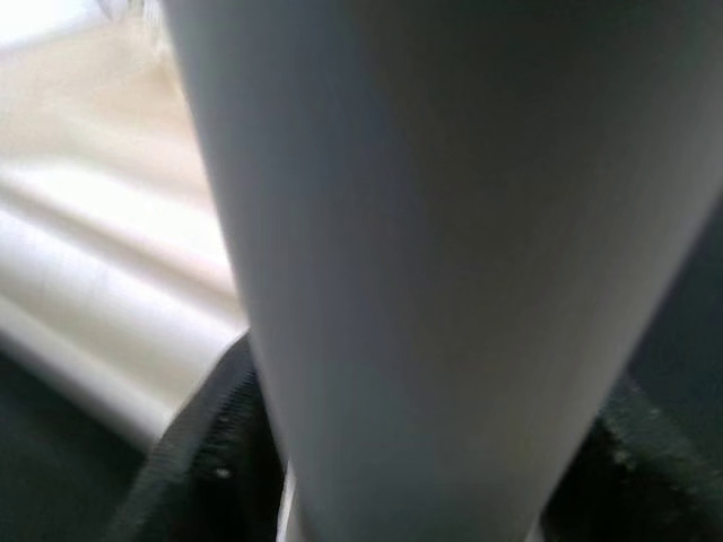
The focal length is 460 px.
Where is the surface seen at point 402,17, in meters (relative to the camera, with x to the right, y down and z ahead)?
(0.004, -0.022, 0.040)

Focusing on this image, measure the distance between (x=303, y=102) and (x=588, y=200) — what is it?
0.106 ft

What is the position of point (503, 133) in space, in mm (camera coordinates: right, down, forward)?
(14, -13, 44)

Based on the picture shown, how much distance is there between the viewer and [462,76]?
0.135ft

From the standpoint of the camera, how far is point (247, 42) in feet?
0.167

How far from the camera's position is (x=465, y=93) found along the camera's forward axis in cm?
4.2

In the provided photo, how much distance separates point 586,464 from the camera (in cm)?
6.1

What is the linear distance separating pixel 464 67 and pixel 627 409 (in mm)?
52

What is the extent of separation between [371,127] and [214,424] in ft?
0.145

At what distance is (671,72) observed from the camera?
45 mm

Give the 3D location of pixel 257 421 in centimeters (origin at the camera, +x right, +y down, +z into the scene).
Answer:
(-1.5, 2.2, 6.3)

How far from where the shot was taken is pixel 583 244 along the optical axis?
0.052 metres

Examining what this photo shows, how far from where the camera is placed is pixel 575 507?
0.206ft

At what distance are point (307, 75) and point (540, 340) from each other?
0.040m

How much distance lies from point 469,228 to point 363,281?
1.3cm

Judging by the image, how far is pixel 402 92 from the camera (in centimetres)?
4.2

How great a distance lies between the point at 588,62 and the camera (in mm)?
41

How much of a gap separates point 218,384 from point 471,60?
54 mm
